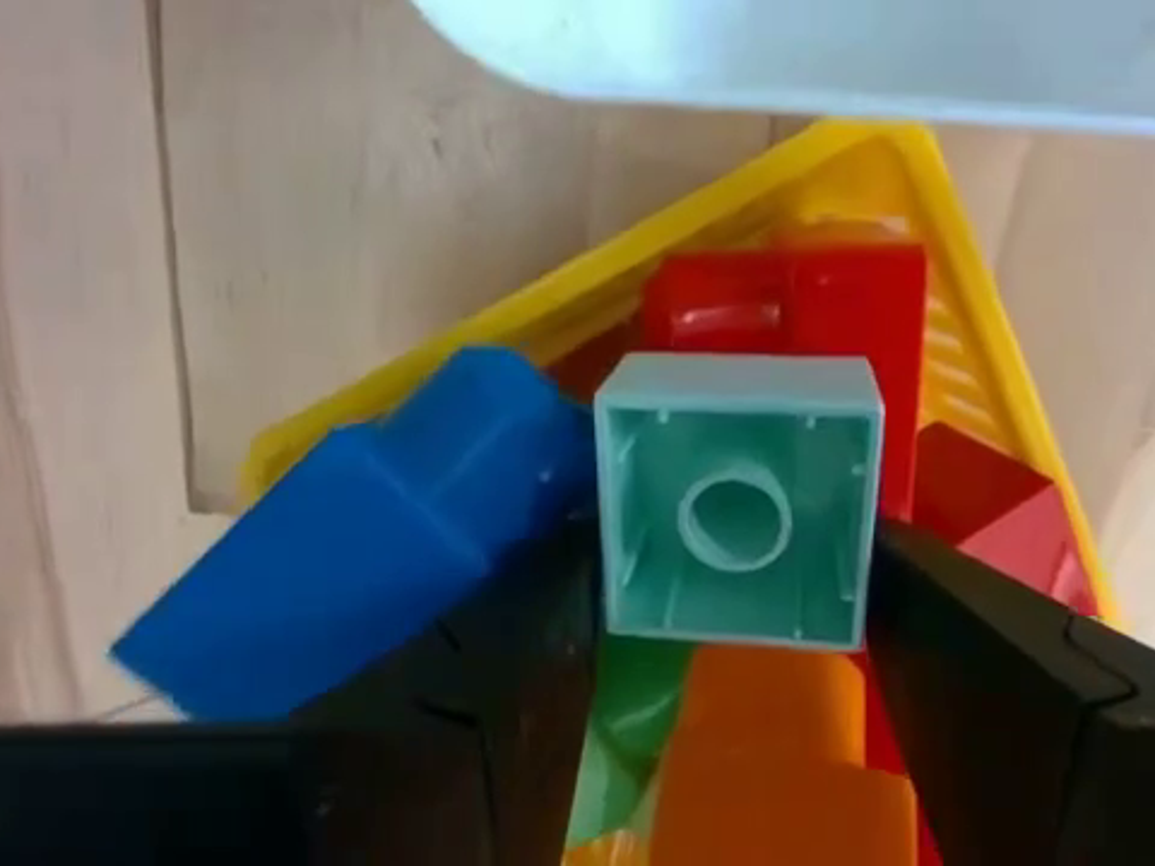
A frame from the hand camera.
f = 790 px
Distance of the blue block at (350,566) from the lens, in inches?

3.5 inches.

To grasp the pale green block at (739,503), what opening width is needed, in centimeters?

3.0 centimeters.

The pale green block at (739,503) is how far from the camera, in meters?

0.092 meters.

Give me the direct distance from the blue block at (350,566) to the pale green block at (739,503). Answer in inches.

1.8 inches.

